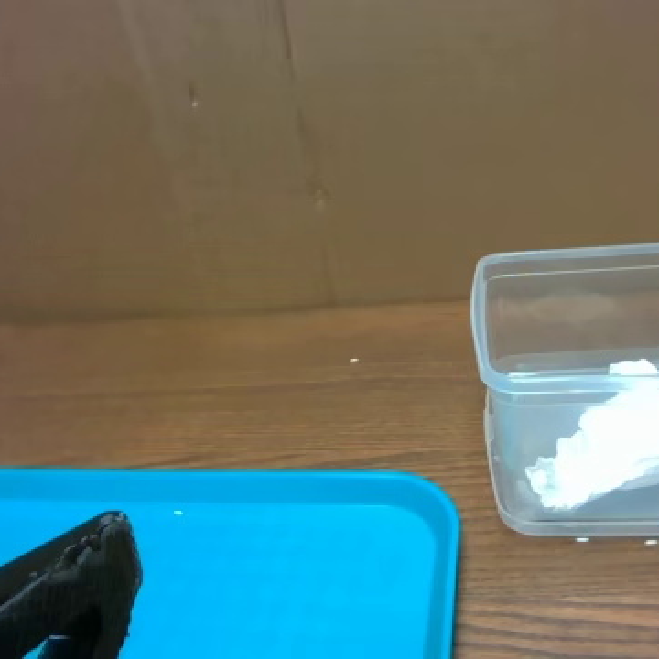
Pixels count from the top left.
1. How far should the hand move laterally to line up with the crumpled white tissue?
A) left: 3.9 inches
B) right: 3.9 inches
B
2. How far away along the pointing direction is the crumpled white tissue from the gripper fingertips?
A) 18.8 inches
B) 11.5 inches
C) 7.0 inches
C
